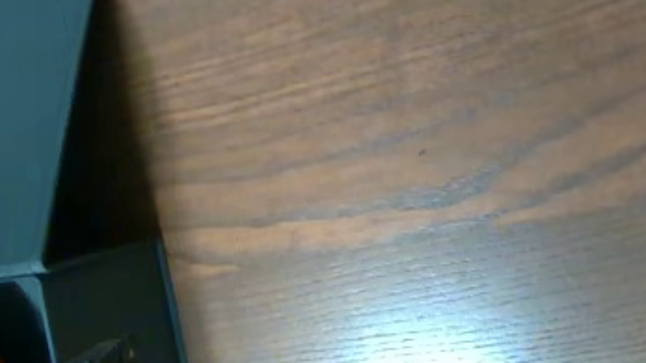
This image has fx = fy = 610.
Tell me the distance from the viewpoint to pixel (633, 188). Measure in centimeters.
approx. 25.4 centimeters
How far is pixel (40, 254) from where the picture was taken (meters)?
approx. 0.281 meters
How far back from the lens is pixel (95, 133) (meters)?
approx. 0.362 meters
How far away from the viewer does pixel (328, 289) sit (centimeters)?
approx. 31.7 centimeters
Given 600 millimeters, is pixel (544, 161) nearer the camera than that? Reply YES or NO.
YES
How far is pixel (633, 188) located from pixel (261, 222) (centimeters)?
approx. 18.6 centimeters
